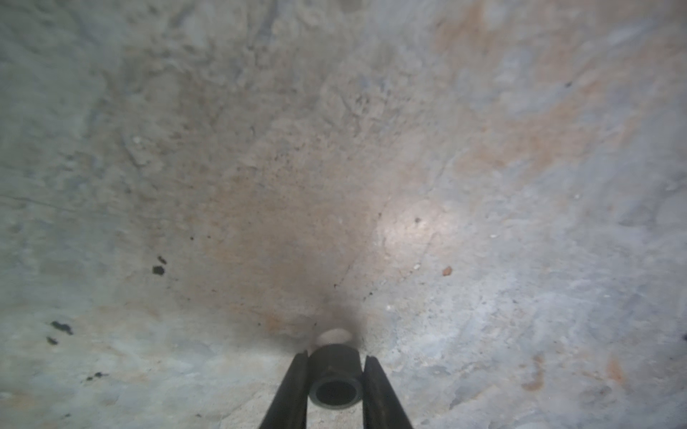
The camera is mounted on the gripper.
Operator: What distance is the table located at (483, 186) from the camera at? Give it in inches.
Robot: The depth is 3 inches.
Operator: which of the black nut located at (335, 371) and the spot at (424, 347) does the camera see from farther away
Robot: The spot at (424, 347).
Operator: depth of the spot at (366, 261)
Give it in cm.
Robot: Its depth is about 8 centimeters.
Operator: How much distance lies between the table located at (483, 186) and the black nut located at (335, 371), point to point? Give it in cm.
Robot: About 8 centimeters apart.
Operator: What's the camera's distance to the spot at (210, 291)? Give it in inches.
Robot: The camera is 3 inches from the spot at (210, 291).
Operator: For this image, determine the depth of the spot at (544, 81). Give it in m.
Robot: It's about 0.06 meters away.
